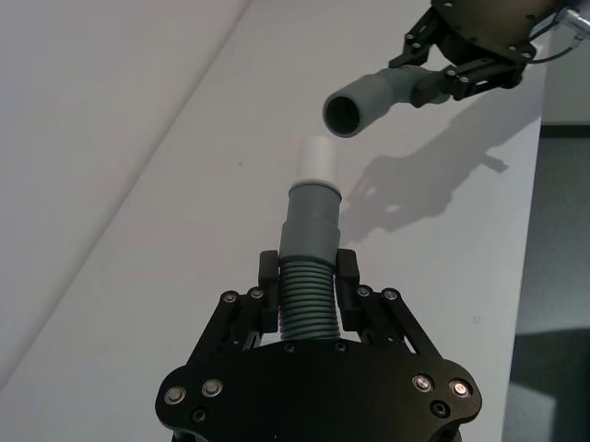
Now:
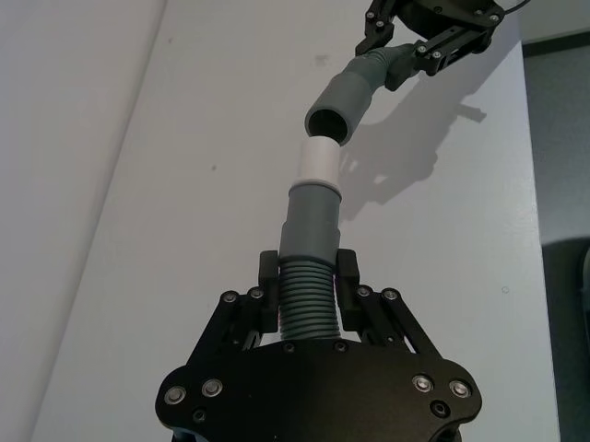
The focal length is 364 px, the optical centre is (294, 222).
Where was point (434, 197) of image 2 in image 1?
[440, 234]
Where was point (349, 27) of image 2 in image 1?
hidden
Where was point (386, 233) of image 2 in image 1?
[387, 258]
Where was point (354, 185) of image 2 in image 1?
[367, 210]
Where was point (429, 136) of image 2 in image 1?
[447, 178]
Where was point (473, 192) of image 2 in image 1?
[479, 236]
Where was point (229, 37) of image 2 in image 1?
[288, 67]
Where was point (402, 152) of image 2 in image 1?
[419, 188]
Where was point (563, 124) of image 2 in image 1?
out of view
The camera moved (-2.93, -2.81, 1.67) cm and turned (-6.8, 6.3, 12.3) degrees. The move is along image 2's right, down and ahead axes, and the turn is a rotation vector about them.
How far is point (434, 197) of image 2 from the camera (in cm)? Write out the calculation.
Match in image 1: (440, 234)
Lens distortion: small
Without the rotation = (440, 234) rotated by (6.8, -6.3, -12.3) degrees = (391, 165)
Shift in x = 391 - 434 = -43 px
Pixels from centre = 391 - 294 = 97 px
Depth = (focal length × move right - pixels from centre × move ahead) / shift = (364 × (-2.93) - 97 × 1.67) / (-43) = (-1066.52 - 161.99) / (-43) = -1228.51 / (-43) = 28.6 cm
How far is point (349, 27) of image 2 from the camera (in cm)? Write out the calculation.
Match in image 1: hidden, so can't triangulate
Estimated depth ≈ 38.1 cm
